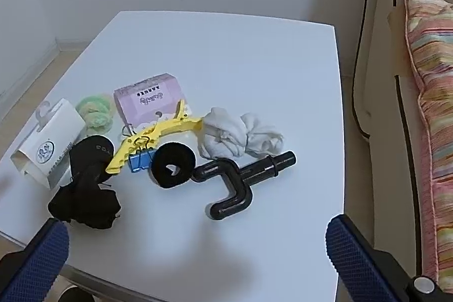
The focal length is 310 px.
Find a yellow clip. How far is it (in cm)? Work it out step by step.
Position in the image: (149, 137)
Edge pixels: (107, 172), (187, 116)
Size in pixels = sqrt((187 - 107)^2 + (172 - 116)^2) = 98 px
Actual size ≈ 8.9 cm
Depth = focal length * actual size / size in pixels = 310 * 8.9 / 98 = 28.2 cm
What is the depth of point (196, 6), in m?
1.02
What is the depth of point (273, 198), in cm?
24.0
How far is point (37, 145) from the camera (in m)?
0.23
